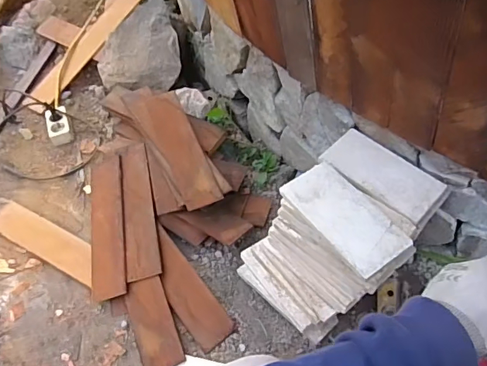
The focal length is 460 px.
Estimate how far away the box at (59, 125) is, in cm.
123.6
